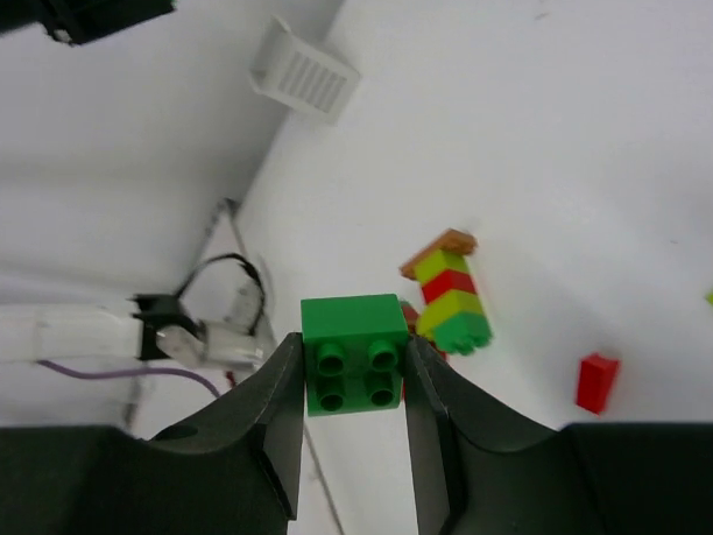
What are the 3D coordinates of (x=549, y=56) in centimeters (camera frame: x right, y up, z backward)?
(15.3, 16.7, -36.1)

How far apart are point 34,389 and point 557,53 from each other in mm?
1148

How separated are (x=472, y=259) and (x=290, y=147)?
0.407 meters

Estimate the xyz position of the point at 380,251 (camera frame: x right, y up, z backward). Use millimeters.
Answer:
(25, 17, -480)

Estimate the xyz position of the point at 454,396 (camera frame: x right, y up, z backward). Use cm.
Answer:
(2.0, -2.6, -9.1)

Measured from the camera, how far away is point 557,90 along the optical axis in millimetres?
350

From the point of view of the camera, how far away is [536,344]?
1.060 ft

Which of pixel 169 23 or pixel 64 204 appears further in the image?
pixel 64 204

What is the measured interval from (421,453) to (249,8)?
743 millimetres

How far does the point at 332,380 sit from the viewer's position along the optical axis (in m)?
0.141

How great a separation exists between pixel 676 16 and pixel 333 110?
38.3 centimetres

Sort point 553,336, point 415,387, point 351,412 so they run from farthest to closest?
1. point 553,336
2. point 351,412
3. point 415,387

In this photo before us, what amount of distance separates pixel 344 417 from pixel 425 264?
7.77 inches

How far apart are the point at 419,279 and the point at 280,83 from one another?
0.311 meters

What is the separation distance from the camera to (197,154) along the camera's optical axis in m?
0.807

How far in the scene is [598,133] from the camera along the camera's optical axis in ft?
1.042

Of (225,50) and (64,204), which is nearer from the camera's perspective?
(225,50)

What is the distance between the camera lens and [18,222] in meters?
0.772

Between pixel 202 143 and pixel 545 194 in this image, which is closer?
pixel 545 194

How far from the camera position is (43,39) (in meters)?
0.625

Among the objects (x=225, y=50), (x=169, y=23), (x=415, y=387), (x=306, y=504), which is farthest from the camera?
(x=225, y=50)

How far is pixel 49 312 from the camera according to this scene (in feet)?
1.628

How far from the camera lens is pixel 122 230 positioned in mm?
849
